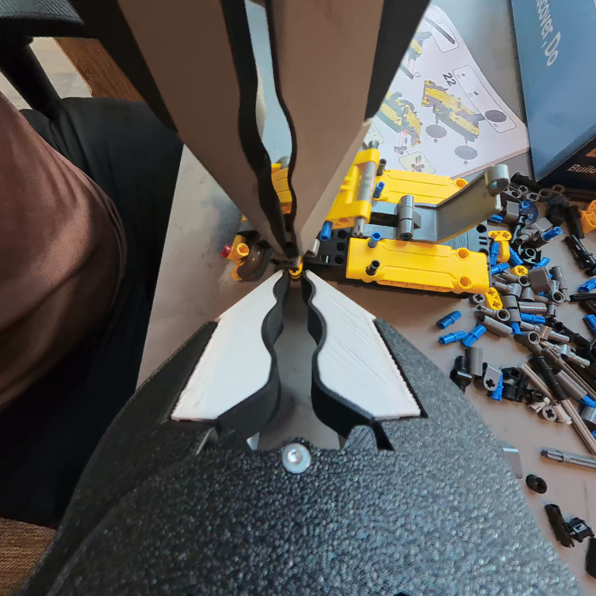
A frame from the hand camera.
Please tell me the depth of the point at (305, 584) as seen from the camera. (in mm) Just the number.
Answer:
37
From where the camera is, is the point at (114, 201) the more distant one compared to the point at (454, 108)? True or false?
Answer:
true
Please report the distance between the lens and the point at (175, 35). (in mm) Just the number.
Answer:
62
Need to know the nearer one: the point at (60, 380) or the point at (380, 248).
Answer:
point at (380, 248)
